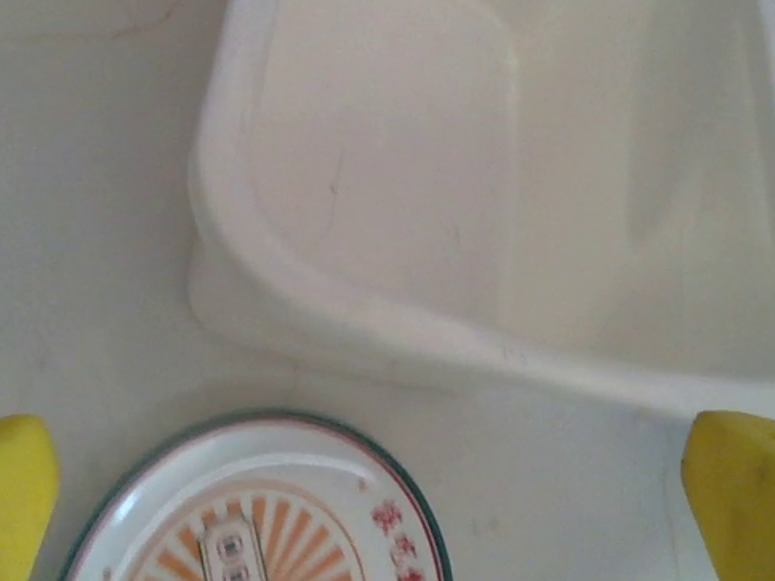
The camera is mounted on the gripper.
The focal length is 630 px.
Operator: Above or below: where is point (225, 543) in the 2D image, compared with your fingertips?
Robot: Below.
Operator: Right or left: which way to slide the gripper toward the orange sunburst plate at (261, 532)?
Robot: Left.
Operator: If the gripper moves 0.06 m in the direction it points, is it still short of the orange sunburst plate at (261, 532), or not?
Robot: Yes.
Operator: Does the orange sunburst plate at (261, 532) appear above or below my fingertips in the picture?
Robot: Below.
